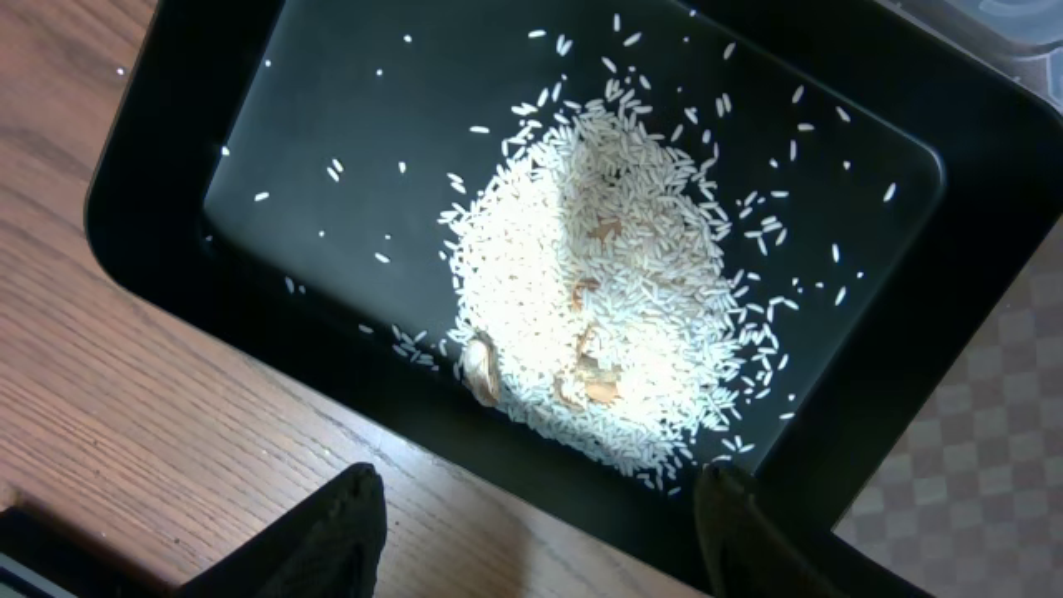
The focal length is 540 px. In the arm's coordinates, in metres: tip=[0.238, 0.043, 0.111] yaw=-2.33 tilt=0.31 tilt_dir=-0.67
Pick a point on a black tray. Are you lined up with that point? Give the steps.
Black tray: at (957, 133)
Going straight down, the gripper lands at: (541, 342)
Offset right in the image ≈ 0.142 m
Offset up in the image ≈ 0.078 m
Image right, in the arm's axes = (cos(yaw), sin(yaw)) = (cos(-2.33), sin(-2.33)) = (-0.688, -0.725)
Image up, in the arm's axes = (-sin(yaw), cos(yaw)) = (0.725, -0.688)
Move = offset right × image right + offset up × image up = 0.142 × (-0.688, -0.725) + 0.078 × (0.725, -0.688) = (-0.041, -0.157) m
New position = tip + move = (0.238, 0.043) + (-0.041, -0.157) = (0.197, -0.114) m
Distance to move = √((-0.041)² + (-0.157)²) = 0.162 m
Lined up (within 0.02 m)? 0.162 ≥ 0.02, so no
